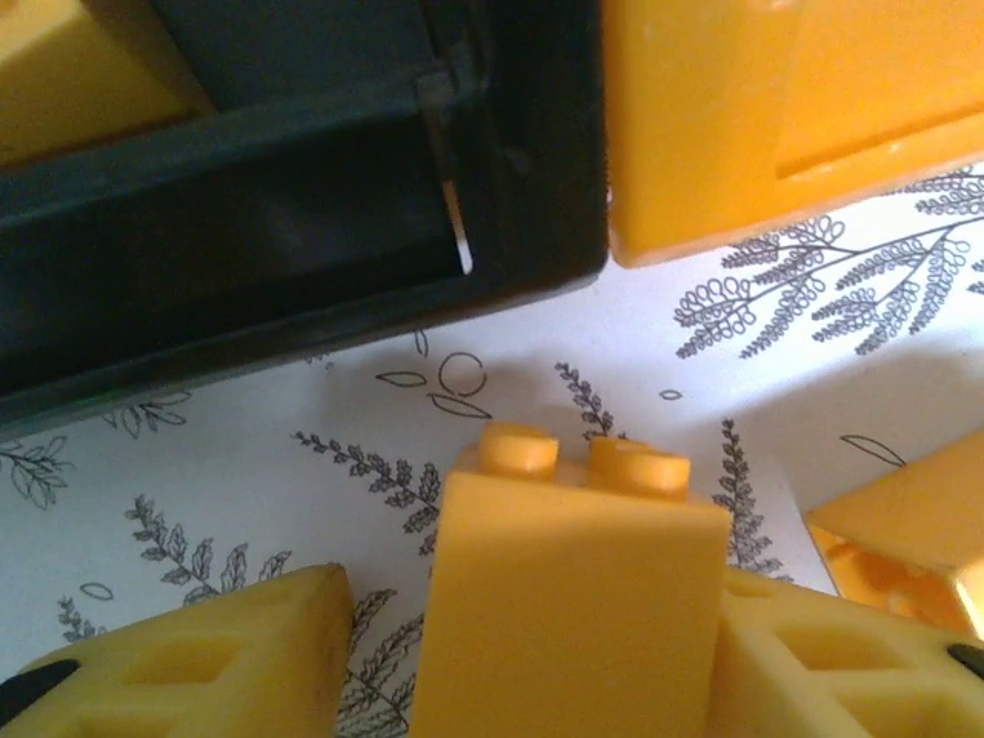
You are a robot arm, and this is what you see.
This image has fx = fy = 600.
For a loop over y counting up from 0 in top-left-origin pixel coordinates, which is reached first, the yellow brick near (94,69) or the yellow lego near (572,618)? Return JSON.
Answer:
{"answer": "the yellow brick"}
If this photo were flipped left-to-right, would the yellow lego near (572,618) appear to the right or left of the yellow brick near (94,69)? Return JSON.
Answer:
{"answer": "left"}
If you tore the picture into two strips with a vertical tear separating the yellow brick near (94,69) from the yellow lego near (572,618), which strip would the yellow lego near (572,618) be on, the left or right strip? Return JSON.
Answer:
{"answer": "right"}
